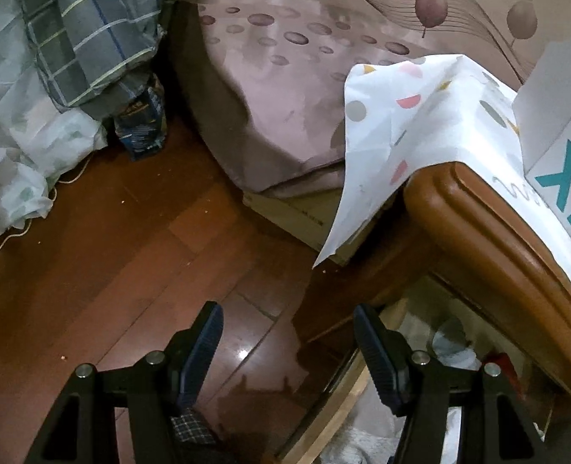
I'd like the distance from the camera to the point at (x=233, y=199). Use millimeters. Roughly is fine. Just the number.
670

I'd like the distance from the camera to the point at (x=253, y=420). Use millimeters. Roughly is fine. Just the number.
420

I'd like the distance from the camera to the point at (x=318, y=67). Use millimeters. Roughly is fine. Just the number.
398

